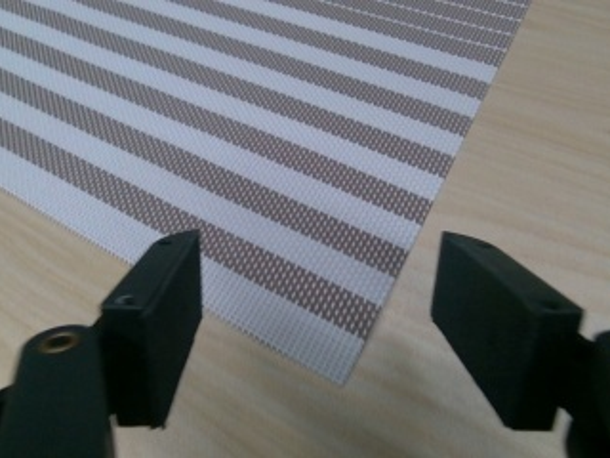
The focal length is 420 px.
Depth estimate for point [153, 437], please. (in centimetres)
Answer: 11.0 centimetres
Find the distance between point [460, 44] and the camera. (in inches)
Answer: 7.5 inches
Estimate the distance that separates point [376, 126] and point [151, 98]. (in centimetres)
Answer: 9.6 centimetres
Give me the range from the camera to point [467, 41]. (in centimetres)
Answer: 19.3 centimetres
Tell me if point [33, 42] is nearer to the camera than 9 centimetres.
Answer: no
